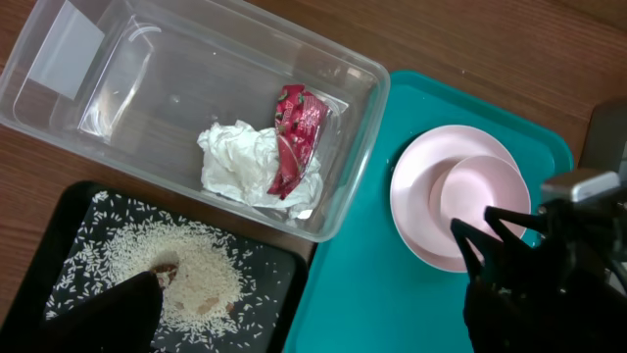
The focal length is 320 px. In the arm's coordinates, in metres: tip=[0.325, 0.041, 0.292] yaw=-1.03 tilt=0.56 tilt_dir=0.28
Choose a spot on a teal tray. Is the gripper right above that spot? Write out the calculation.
Teal tray: at (382, 303)
Spot straight below the gripper: (276, 229)
Offset right in the image ≈ 0.137 m
Offset up in the image ≈ -0.096 m
Image right, in the arm's axes = (cos(yaw), sin(yaw)) = (cos(-1.03), sin(-1.03)) = (0.515, -0.857)
Image up, in the arm's axes = (-sin(yaw), cos(yaw)) = (0.857, 0.515)
Move = offset right × image right + offset up × image up = 0.137 × (0.515, -0.857) + (-0.096) × (0.857, 0.515) = (-0.012, -0.167) m
Target = tip + move = (0.325, 0.041) + (-0.012, -0.167) = (0.313, -0.126) m
Distance to move = √((-0.012)² + (-0.167)²) = 0.167 m
Lined up (within 0.02 m)? 0.167 ≥ 0.02, so no
